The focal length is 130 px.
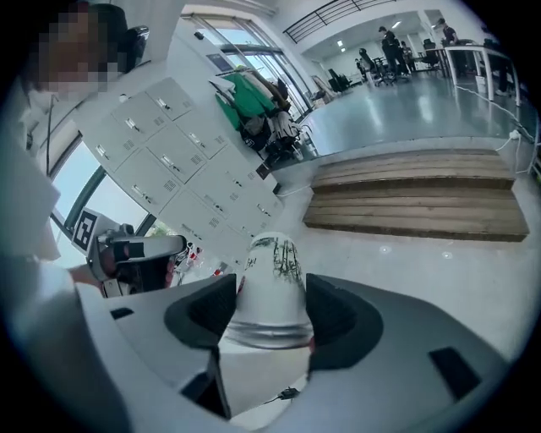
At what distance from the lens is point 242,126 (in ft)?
4.59

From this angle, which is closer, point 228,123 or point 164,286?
point 164,286

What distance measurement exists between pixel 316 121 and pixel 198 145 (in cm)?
282.2

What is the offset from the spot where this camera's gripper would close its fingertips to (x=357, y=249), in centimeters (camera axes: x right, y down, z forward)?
(60.9, 18.8, 66.6)

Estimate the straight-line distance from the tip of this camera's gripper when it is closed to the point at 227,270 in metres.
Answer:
1.61

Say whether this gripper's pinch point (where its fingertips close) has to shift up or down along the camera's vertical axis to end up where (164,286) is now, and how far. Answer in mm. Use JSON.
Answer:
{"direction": "down", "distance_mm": 62}

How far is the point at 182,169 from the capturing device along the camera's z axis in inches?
33.28

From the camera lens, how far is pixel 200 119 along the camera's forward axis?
88.8cm

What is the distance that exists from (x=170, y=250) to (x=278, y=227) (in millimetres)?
1312

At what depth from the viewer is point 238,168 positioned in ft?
3.84

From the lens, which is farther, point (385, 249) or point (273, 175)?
point (273, 175)

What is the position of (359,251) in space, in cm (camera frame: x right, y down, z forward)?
(61.2, 24.9, 75.5)

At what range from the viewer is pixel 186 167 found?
2.840ft

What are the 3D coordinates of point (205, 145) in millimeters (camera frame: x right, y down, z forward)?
(-552, -594, 949)

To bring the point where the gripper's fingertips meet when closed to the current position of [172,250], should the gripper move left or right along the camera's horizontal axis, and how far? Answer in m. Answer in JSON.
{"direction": "left", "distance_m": 0.129}

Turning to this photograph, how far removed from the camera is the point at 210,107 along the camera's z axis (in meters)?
1.31

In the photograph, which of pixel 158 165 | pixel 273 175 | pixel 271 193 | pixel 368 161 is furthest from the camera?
pixel 273 175

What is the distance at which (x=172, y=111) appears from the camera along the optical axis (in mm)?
720

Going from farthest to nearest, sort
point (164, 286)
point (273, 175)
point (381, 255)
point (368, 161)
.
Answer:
point (273, 175) > point (368, 161) > point (381, 255) > point (164, 286)

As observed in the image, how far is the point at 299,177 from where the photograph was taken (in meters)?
1.65

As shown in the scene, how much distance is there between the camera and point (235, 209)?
45.84 inches

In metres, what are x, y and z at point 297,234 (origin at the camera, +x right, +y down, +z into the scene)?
(0.265, 0.187, 1.202)

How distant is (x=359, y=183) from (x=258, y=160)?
4.707 feet

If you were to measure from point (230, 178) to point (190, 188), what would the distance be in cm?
36.1

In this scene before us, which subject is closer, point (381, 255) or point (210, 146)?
point (381, 255)

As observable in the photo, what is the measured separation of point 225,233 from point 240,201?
13.10 inches

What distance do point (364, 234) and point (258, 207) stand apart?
996 millimetres
